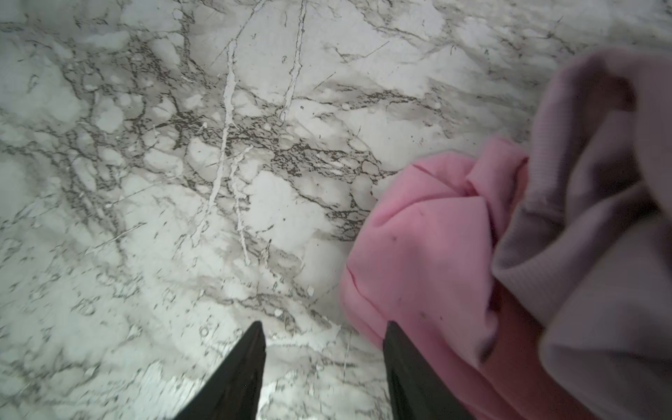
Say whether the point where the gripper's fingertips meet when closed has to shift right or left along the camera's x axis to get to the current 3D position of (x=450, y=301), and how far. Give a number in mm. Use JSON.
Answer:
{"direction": "right", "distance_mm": 57}

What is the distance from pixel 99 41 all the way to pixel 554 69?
1.195 feet

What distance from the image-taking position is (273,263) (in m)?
0.154

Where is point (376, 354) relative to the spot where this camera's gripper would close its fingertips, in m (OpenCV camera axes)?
(0.030, 0.034, 0.045)

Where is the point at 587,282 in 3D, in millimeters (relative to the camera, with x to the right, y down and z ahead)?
(87, 25, 78)

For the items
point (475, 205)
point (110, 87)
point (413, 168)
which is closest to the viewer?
point (475, 205)

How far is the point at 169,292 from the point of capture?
15.4 centimetres

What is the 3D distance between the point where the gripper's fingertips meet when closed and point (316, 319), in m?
0.054

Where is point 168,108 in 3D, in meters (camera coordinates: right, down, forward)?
(-0.124, -0.068, 0.184)

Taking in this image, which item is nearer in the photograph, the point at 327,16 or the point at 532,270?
the point at 532,270

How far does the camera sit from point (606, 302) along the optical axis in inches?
2.87

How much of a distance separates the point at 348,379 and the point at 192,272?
116mm

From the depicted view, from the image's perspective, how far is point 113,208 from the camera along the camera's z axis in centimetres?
16.9

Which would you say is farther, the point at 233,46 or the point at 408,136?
the point at 233,46

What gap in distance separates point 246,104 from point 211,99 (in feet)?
0.095

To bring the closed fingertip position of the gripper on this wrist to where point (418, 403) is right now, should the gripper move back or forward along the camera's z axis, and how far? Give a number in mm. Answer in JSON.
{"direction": "back", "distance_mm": 31}

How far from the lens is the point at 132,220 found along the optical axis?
16.6 centimetres

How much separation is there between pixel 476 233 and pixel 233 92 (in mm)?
185

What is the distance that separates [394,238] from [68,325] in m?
0.215

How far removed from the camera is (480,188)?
0.123 metres

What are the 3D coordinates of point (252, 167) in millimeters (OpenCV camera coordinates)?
(-53, -24, 169)

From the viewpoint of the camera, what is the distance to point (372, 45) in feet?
0.604

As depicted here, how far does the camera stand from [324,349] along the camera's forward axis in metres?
0.141

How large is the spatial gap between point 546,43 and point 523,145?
0.267 ft

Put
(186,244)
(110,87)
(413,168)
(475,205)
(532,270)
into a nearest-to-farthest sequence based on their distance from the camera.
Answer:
(532,270) < (475,205) < (413,168) < (186,244) < (110,87)

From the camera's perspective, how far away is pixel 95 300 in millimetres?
156

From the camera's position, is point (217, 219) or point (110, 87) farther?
point (110, 87)
